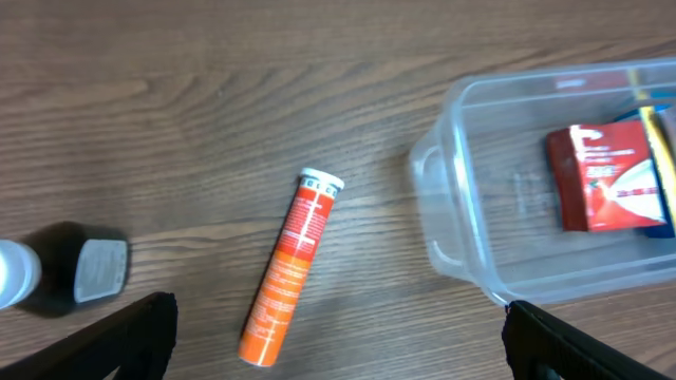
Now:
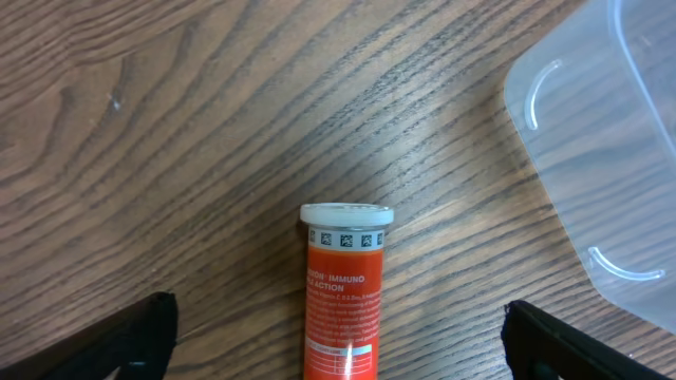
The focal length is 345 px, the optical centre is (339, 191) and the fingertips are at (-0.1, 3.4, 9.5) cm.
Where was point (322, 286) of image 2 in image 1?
[301, 204]
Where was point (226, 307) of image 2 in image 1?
[237, 214]
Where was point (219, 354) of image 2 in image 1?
[225, 237]
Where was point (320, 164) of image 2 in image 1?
[313, 157]
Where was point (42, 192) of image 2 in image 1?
[162, 121]
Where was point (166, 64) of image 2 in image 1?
[253, 84]
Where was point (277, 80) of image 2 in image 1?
[306, 111]
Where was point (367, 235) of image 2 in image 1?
[329, 188]
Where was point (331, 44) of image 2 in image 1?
[337, 104]
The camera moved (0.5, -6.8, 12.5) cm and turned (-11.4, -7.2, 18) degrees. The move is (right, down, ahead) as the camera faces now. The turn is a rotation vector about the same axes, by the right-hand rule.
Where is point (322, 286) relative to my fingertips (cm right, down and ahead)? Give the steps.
Match in image 1: (301, 204)
Lens distortion: small
Without the rotation = (301, 204) rotated by (11.4, 7.2, -18) degrees = (339, 140)
Parallax in y = 140 - 286 = -146 px
Pixels from centre = 140 - 191 = -51 px
Depth = (focal length * move down - pixels from centre * move ahead) / parallax = (345 * (-6.8) - (-51) * 12.5) / (-146) = (-2346 - (-637.5)) / (-146) = -1708.5 / (-146) = 11.7 cm
Right of the camera = (x - centre x) * depth / focal length = (322 - 339) * 11.7 / 345 = -0.6 cm
Down from the camera = (y - centre y) * depth / focal length = (286 - 191) * 11.7 / 345 = 3.2 cm
Offset = (right, down, depth) - fingertips = (-0.6, 3.2, 11.7) - (-0.1, 3.4, 9.5) = (-0.5, -0.2, 2.2) cm
Is that point where the fingertips would close? no
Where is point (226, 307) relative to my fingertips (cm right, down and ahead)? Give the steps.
Match in image 1: (237, 214)
Lens distortion: small
Without the rotation = (237, 214) rotated by (11.4, 7.2, -18) degrees = (283, 169)
Parallax in y = 169 - 307 = -138 px
Pixels from centre = 169 - 191 = -22 px
Depth = (focal length * move down - pixels from centre * move ahead) / parallax = (345 * (-6.8) - (-22) * 12.5) / (-138) = (-2346 - (-275)) / (-138) = -2071 / (-138) = 15.0 cm
Right of the camera = (x - centre x) * depth / focal length = (226 - 339) * 15.0 / 345 = -4.9 cm
Down from the camera = (y - centre y) * depth / focal length = (307 - 191) * 15.0 / 345 = 5.0 cm
Offset = (right, down, depth) - fingertips = (-4.9, 5.0, 15.0) - (-0.1, 3.4, 9.5) = (-4.8, 1.6, 5.5) cm
Is that point where the fingertips would close? no
